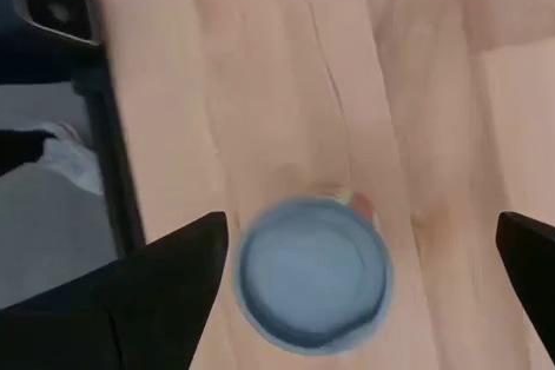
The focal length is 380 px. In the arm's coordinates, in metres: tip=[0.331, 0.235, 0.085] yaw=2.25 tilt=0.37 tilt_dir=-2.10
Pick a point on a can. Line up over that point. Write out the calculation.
Can: at (312, 273)
Going straight down, the gripper lands at: (376, 191)
Gap right in the image ≈ -0.023 m
Gap up in the image ≈ -0.027 m
Image right, in the arm's axes = (cos(yaw), sin(yaw)) = (cos(2.25), sin(2.25)) = (-0.628, 0.778)
Image up, in the arm's axes = (-sin(yaw), cos(yaw)) = (-0.778, -0.628)
Move = gap right * image right + gap up * image up = -0.023 * (-0.628, 0.778) + (-0.027) * (-0.778, -0.628) = (0.035, -0.001) m
Target = tip + move = (0.331, 0.235) + (0.035, -0.001) = (0.366, 0.234) m
Distance to move = sqrt(0.035^2 + (-0.001)^2) = 0.035 m
Lined up to begin with (within 0.02 m)? 0.035 >= 0.02, so no
